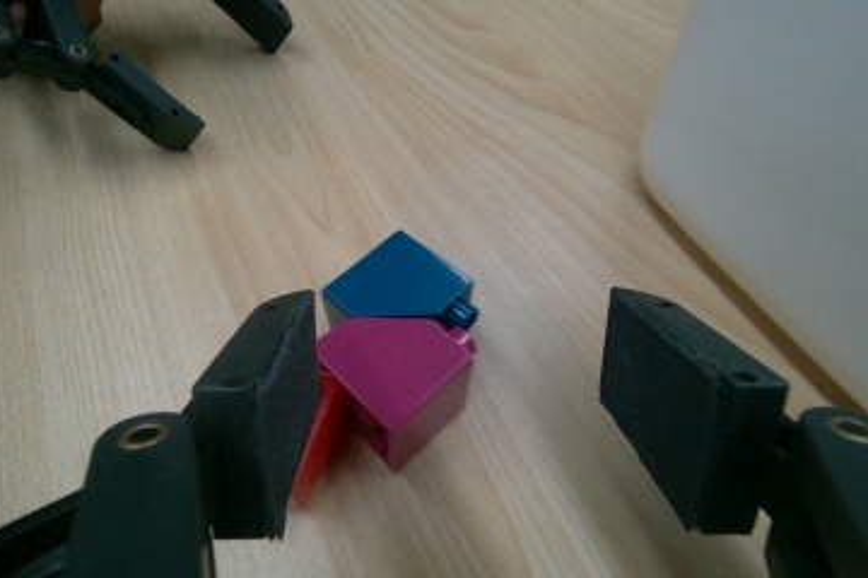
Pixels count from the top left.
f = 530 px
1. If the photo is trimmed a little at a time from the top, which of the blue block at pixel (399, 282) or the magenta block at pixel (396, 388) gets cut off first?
The blue block
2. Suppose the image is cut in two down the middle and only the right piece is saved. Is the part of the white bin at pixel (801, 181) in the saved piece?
Yes
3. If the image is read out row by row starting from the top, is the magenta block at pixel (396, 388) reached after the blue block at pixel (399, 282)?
Yes
